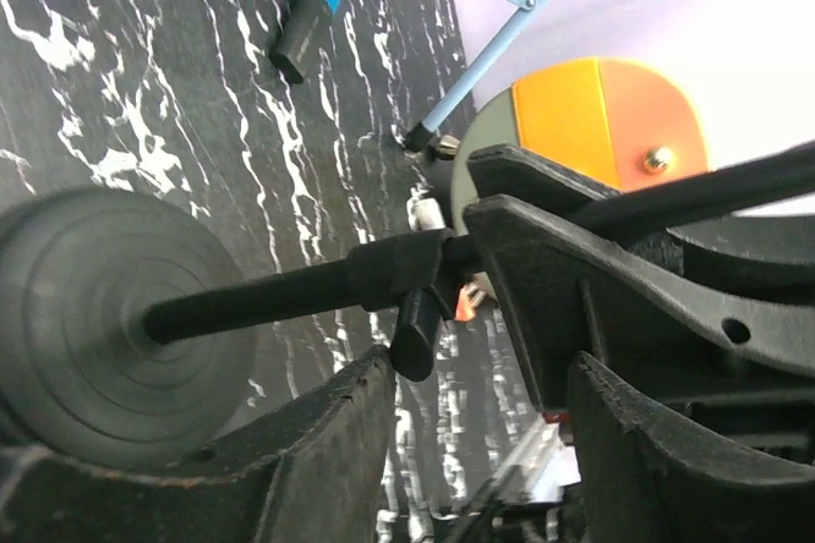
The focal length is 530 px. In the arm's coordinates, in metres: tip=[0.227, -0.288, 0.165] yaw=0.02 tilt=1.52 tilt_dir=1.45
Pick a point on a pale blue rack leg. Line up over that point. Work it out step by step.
Pale blue rack leg: at (420, 135)
Where the gripper would land: (128, 417)
Error right in the image ≈ 0.157 m
Error up in the image ≈ 0.309 m
Image right, in the arm's axes = (cos(yaw), sin(yaw)) = (cos(0.02), sin(0.02)) = (1.000, 0.020)
Image up, in the arm's axes = (-sin(yaw), cos(yaw)) = (-0.020, 1.000)
Move = error right × image right + error up × image up = 0.157 × (1.000, 0.020) + 0.309 × (-0.020, 1.000) = (0.151, 0.312) m
New position = tip + move = (0.227, -0.288) + (0.151, 0.312) = (0.378, 0.024) m
Distance to move = √(0.151² + 0.312²) = 0.347 m
Lined up before the move (within 0.02 m)? 0.347 ≥ 0.02, so no
